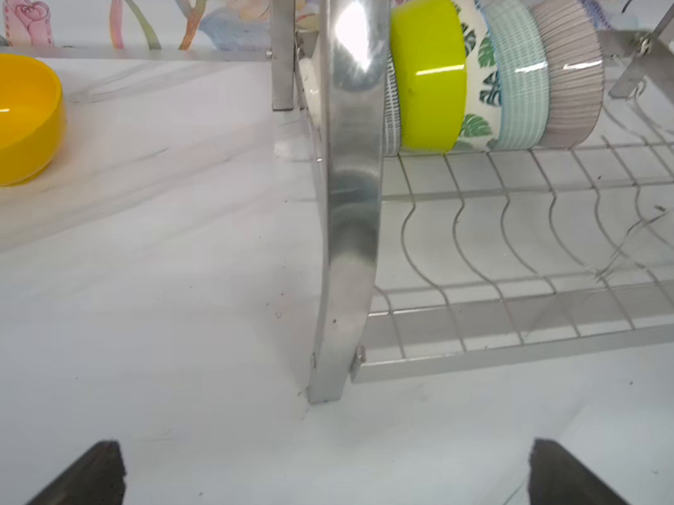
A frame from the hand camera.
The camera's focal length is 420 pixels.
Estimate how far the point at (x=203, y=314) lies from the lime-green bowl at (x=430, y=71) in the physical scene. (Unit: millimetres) 217 millimetres
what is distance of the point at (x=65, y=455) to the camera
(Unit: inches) 9.5 inches
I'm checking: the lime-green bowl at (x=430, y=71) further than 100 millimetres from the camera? Yes
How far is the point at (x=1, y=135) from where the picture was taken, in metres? 0.333 metres
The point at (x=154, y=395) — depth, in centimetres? 26.2 centimetres
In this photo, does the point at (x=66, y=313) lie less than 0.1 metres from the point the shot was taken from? No
